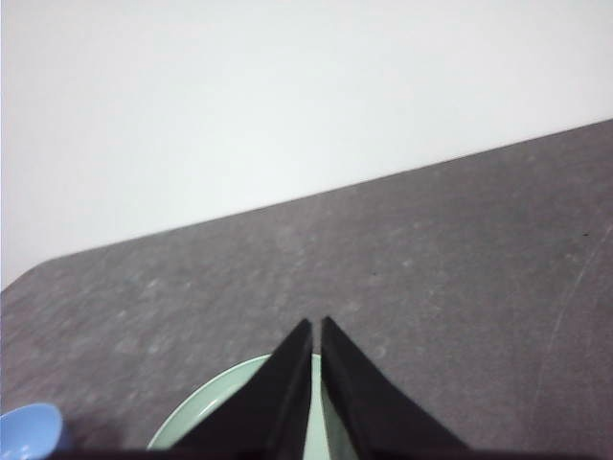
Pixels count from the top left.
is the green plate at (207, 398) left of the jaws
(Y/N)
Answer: Y
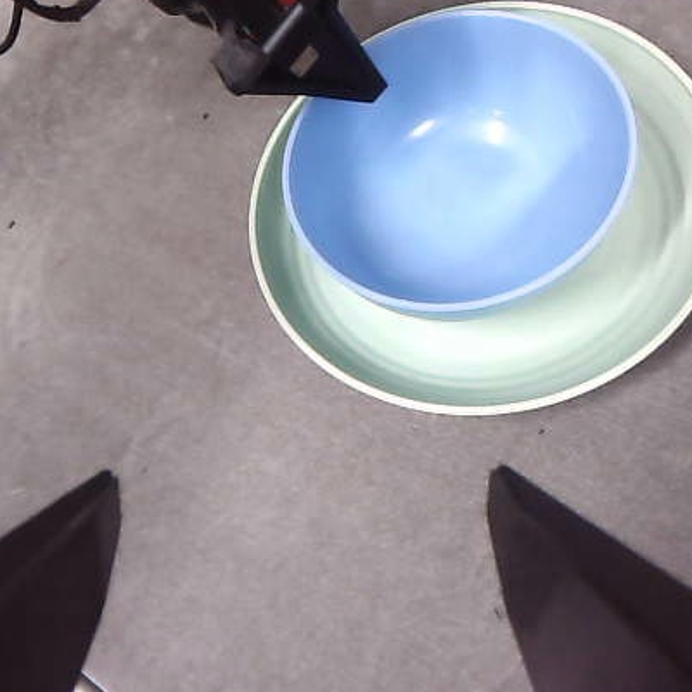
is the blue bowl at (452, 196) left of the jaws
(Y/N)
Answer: N
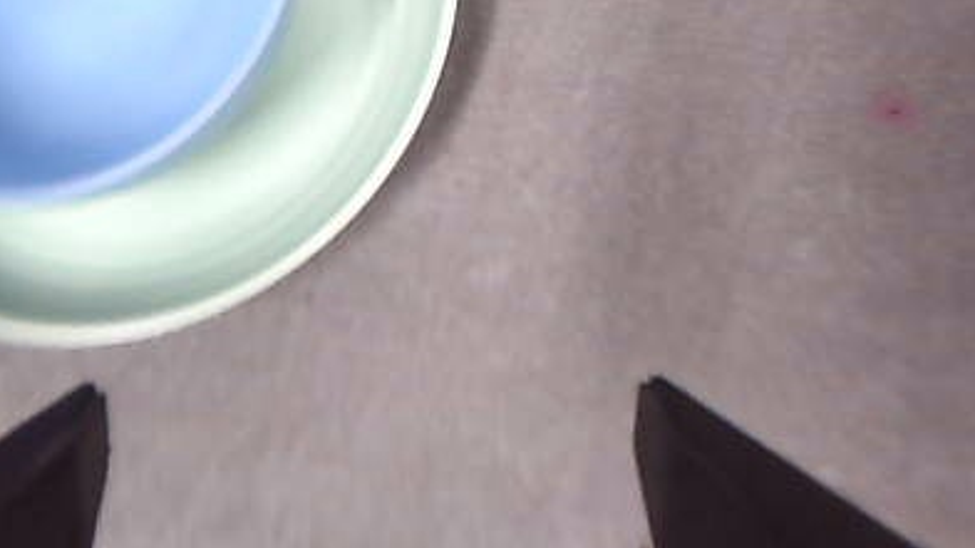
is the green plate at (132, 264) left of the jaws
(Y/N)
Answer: Y
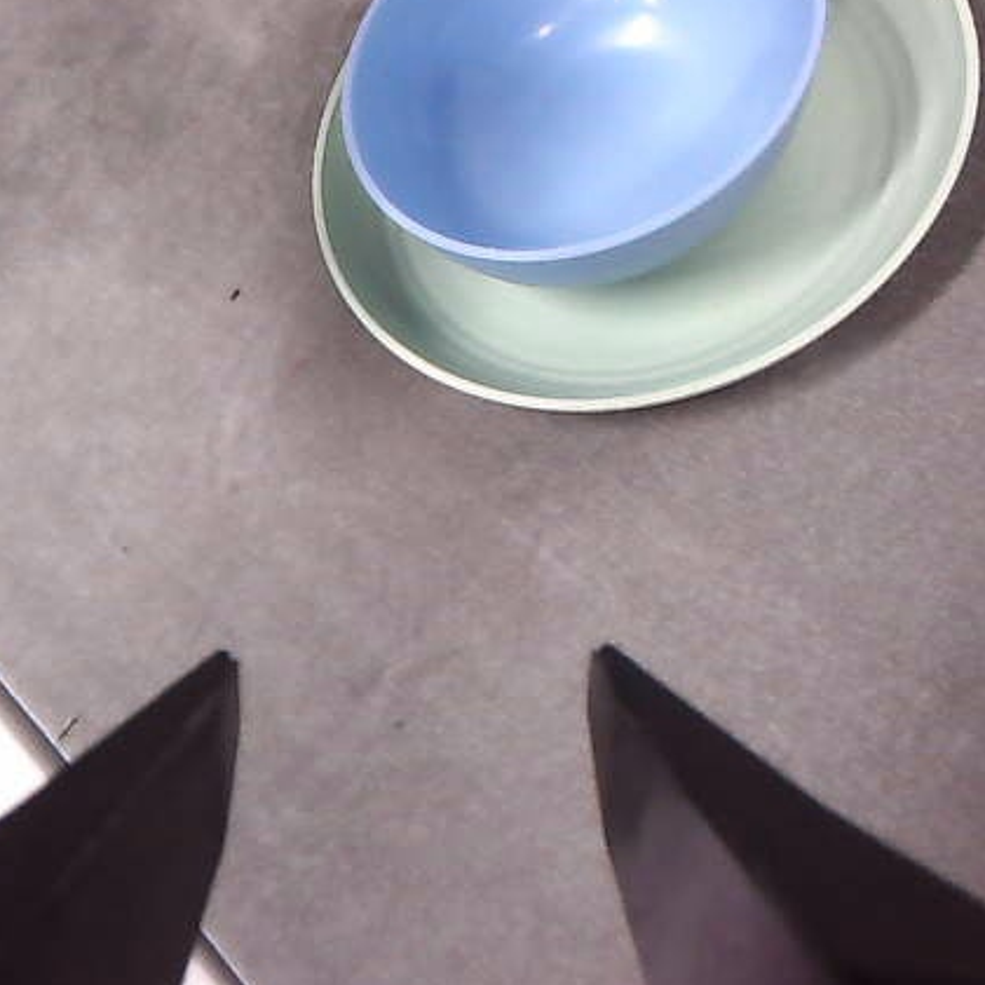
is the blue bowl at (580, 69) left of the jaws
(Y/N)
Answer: N
